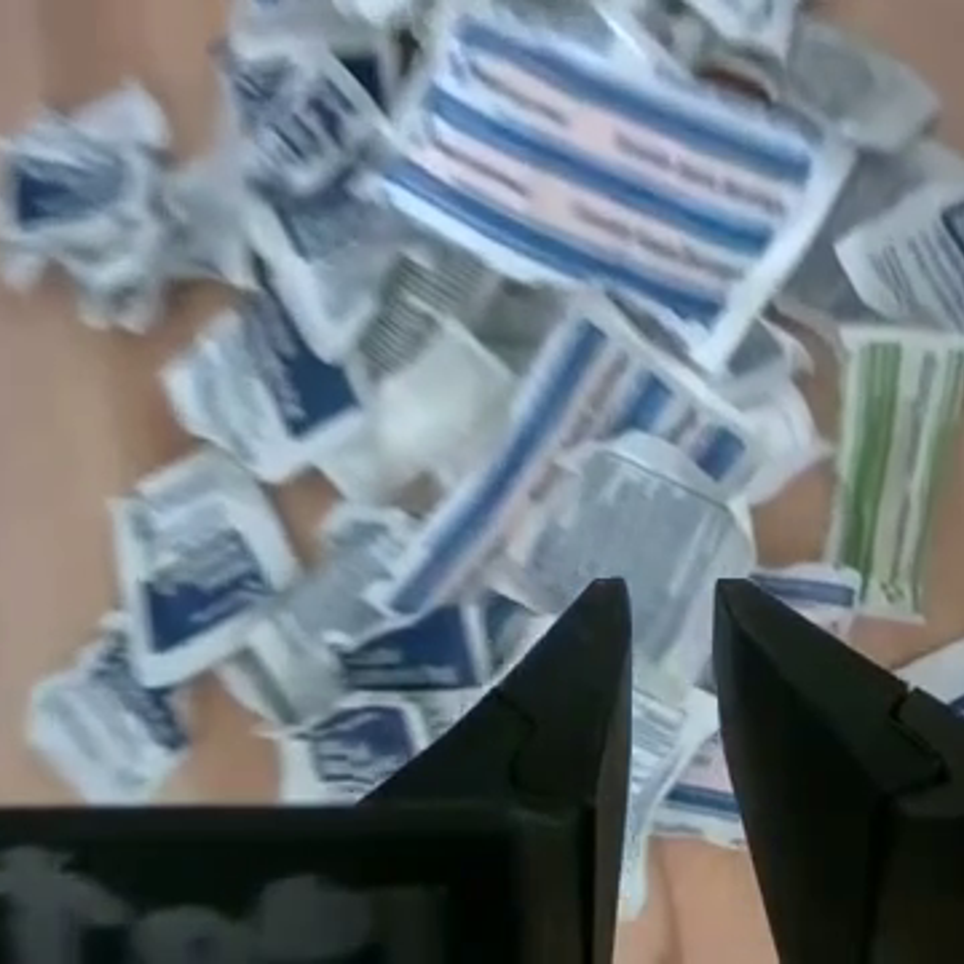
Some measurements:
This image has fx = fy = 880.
[request] Could you work out how far sideways the hand must move to line up with the green-striped packet @ (893,464)? Measure in cm.
[reply] right: 4.7 cm
[request] Could you work out how far sideways the hand must move to line up with the blue-striped packet @ (611,167)? Measure in cm.
[reply] left: 1.0 cm
[request] Looking at this photo, what's the depth of the blue-striped packet @ (611,167)? Measure in cm.
[reply] approx. 17.8 cm
[request] Along the approach vector, what's the offset from the TCP to the green-striped packet @ (893,464)? Measure in cm.
[reply] approx. 7.2 cm
